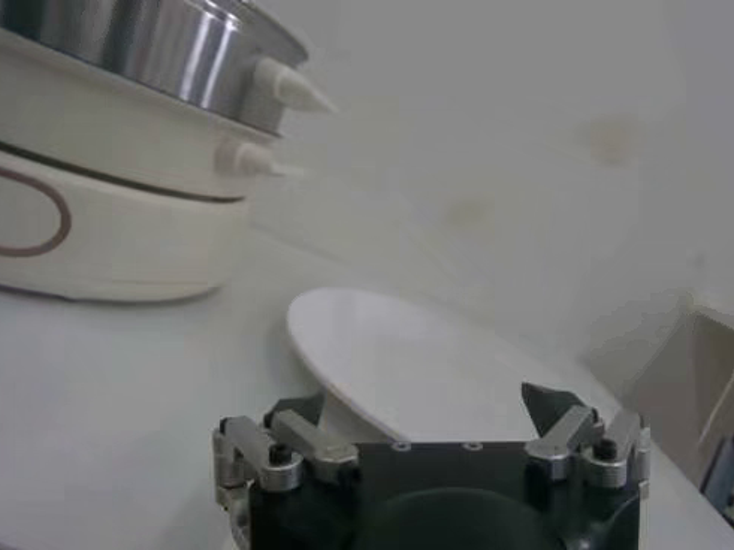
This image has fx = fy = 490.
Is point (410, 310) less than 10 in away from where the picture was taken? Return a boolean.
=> False
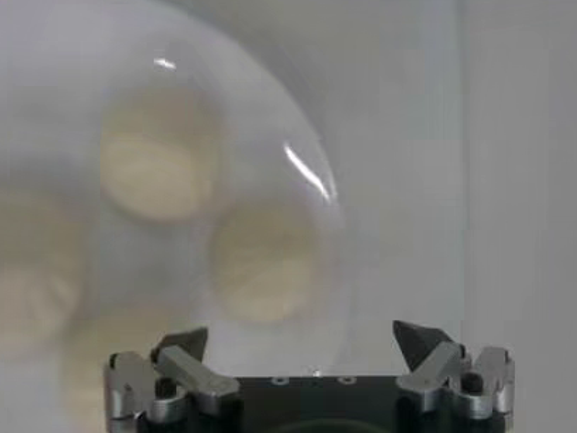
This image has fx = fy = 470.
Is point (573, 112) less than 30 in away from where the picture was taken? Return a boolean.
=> True
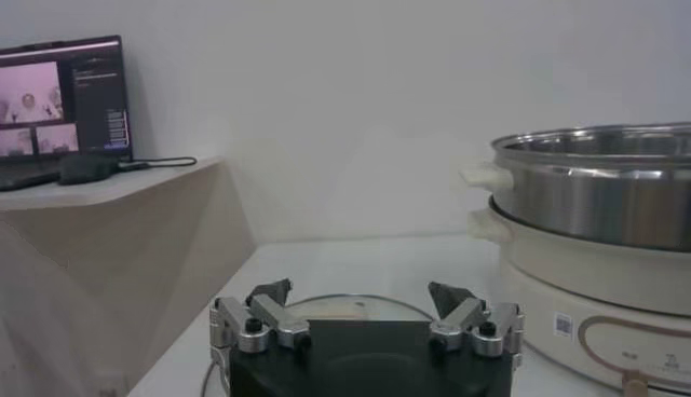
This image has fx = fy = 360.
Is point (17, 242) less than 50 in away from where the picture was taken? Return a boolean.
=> True
